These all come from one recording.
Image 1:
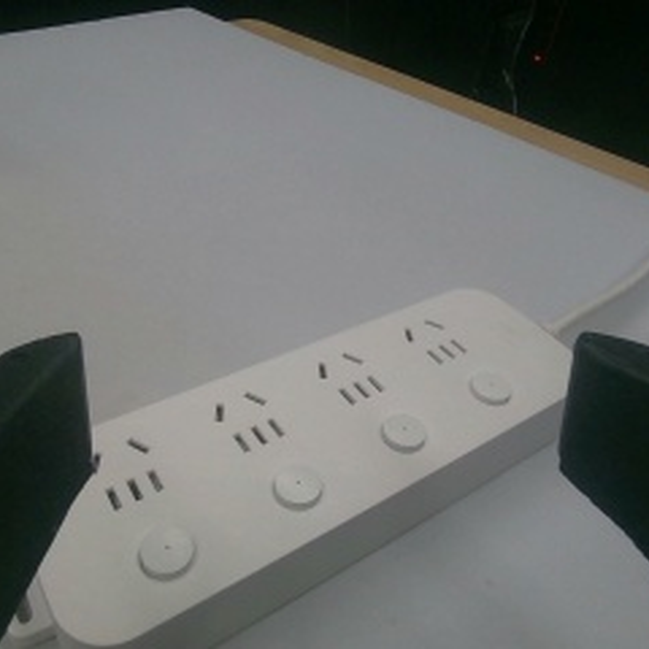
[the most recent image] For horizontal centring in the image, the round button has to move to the right.
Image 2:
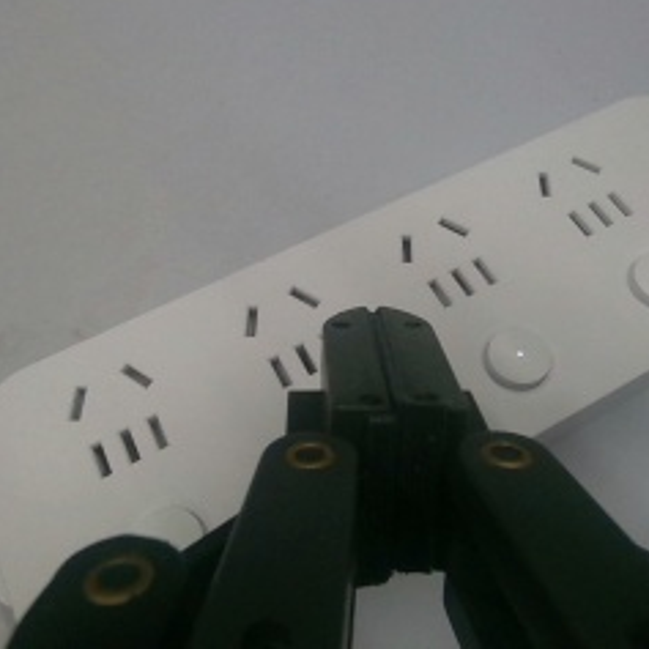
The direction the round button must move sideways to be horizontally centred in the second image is left.
